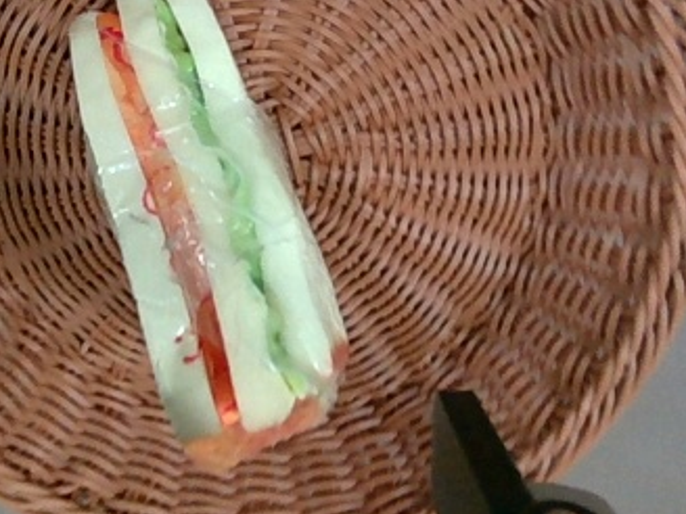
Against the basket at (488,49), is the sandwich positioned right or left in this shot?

left

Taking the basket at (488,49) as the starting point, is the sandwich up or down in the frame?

down

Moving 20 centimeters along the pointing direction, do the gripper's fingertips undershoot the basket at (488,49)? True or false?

false

